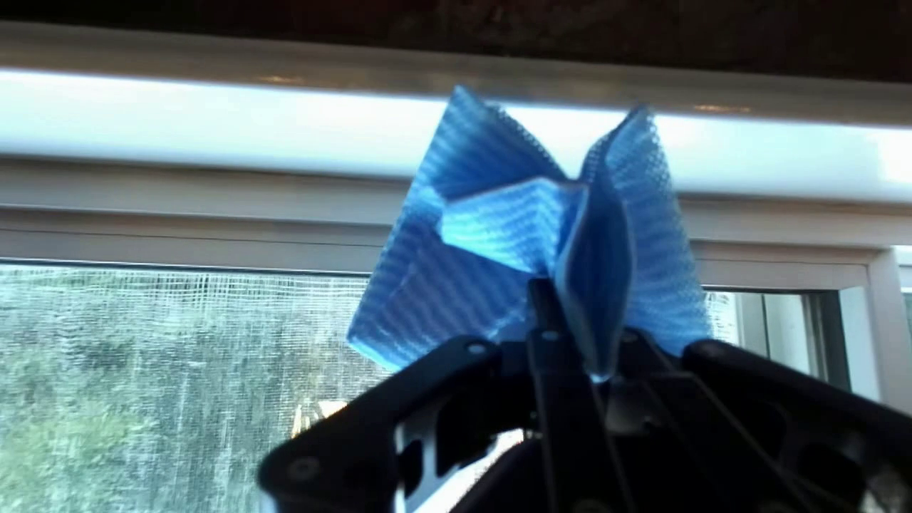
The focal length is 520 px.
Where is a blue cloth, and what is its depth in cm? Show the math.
Location: (504, 223)
Edges: (394, 227), (686, 239)
Apparent span = √((686 − 394)² + (239 − 227)²) = 292 px
Real span ≈ 8.7 cm
Distance = focal length × real span / apparent span = 520 × 8.7 / 292 = 15.5 cm
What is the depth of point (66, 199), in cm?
26.1
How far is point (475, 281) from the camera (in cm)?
16.3
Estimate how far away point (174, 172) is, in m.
0.262
